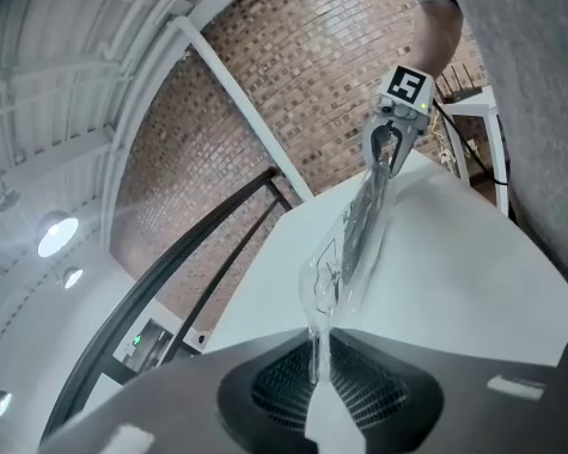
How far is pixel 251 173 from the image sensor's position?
5.459 ft

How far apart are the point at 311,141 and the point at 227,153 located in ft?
2.566

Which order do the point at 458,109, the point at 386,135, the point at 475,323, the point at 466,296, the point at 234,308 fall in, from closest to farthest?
the point at 475,323, the point at 466,296, the point at 386,135, the point at 234,308, the point at 458,109

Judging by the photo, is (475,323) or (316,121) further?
(316,121)

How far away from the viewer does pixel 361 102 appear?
1.075m

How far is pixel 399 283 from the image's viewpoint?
183 mm

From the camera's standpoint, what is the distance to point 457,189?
222 millimetres

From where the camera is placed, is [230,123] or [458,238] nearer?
[458,238]

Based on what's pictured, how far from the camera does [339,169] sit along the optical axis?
1.391 meters

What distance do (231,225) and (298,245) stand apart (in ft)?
5.758

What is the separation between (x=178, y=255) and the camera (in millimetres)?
704

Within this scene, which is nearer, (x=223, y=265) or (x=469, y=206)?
(x=469, y=206)

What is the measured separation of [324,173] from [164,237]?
2.654 m

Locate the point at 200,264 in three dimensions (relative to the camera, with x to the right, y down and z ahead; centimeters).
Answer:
(-134.7, 58.0, 279.9)

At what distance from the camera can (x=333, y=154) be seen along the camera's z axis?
1.348 meters

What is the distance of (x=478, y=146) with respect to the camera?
0.866 meters

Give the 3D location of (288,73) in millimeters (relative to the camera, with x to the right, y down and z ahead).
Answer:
(-13, -1136, 1127)

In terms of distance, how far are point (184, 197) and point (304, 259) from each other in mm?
2159

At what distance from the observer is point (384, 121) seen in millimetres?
271

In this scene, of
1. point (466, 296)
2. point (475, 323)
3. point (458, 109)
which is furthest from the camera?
point (458, 109)

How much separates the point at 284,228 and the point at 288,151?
1013 mm

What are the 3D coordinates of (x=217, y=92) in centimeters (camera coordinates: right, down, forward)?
(-60.6, -113.5, 134.8)

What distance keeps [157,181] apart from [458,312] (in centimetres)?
276.3
